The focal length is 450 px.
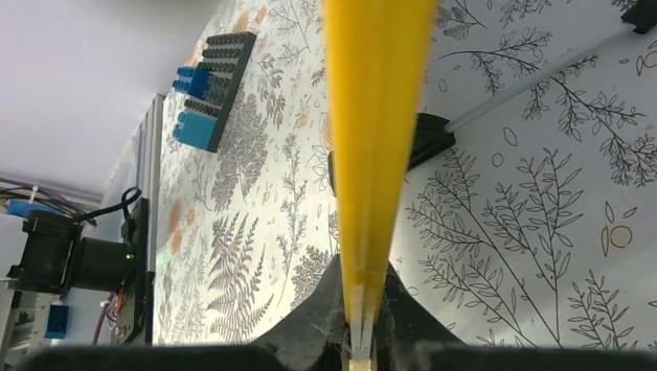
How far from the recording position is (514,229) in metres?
0.178

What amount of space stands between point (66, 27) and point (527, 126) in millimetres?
674

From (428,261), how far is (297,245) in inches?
4.60

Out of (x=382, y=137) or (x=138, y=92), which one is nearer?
(x=382, y=137)

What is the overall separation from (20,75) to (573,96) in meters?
0.767

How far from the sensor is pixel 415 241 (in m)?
0.220

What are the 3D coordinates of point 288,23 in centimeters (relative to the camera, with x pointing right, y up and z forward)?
(-3.5, 14.4, 41.6)

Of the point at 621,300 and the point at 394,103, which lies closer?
the point at 394,103

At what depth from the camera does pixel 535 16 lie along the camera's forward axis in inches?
7.81

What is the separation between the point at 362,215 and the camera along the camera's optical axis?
0.073 m

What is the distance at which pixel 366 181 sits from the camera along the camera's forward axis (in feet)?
0.220

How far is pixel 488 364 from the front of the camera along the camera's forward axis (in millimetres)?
32

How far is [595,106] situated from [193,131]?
0.379 metres

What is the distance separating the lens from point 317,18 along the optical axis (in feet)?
1.219

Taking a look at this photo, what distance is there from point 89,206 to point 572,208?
92.1cm

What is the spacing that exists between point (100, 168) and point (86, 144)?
62 mm

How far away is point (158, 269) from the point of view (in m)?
0.531

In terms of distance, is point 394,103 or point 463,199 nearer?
point 394,103

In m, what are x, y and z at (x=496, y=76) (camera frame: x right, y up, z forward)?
(0.078, 0.050, 0.207)

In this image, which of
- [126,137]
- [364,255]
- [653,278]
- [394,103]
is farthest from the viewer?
[126,137]

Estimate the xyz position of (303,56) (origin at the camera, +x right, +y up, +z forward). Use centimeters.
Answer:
(-1.9, 10.3, 37.2)

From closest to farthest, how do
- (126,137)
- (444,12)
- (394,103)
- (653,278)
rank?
(394,103) → (653,278) → (444,12) → (126,137)

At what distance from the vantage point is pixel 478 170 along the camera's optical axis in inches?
7.90
